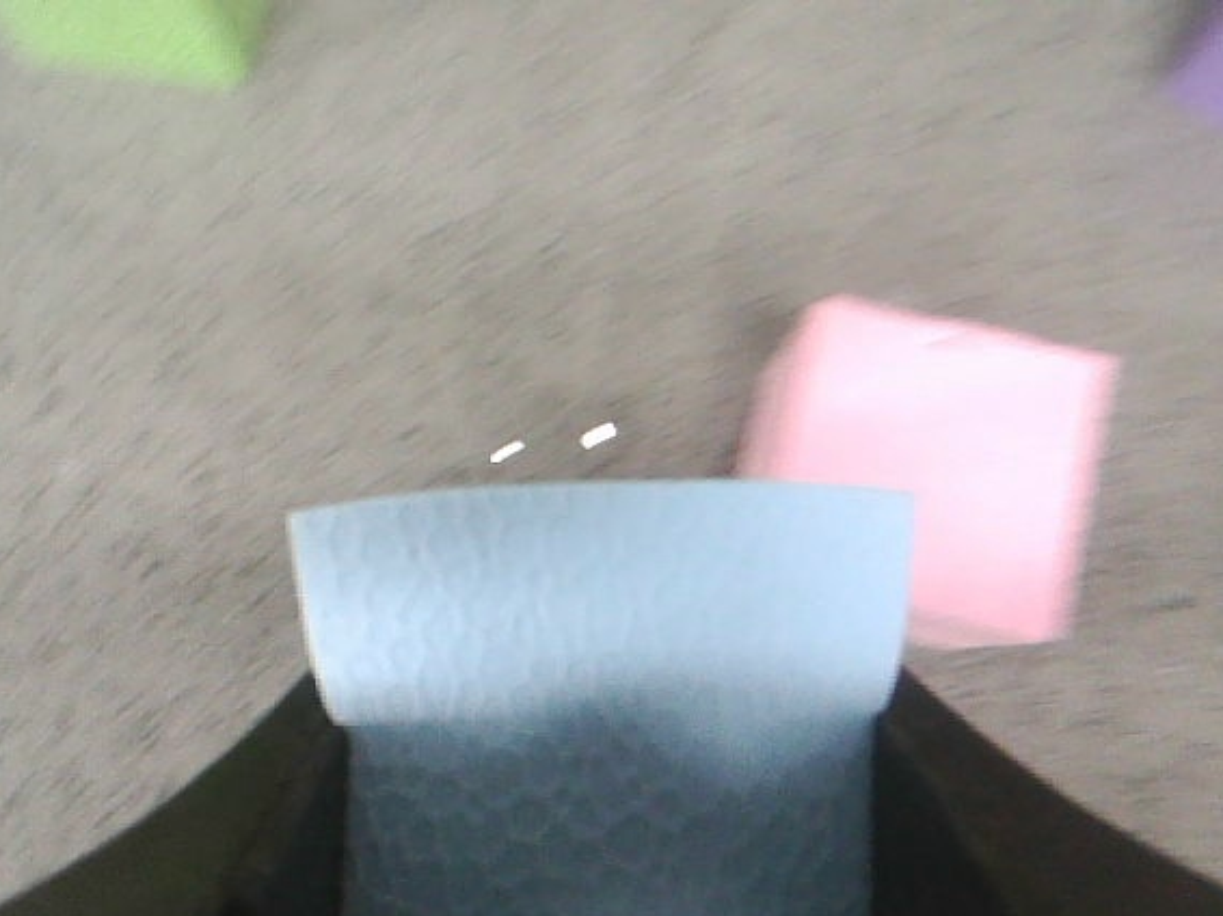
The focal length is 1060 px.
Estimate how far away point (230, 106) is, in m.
0.295
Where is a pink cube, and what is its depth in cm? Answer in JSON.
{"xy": [979, 420], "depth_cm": 22.0}
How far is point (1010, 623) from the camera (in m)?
0.213
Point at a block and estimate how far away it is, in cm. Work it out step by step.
Location: (182, 42)
Opposite edges: (14, 44), (258, 44)
Apparent span = 258 - 14 = 244 px
Actual span: about 6.4 cm
Distance from the camera = focal length * actual span / apparent span = 1060 * 6.4 / 244 = 27.8 cm
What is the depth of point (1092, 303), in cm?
28.9
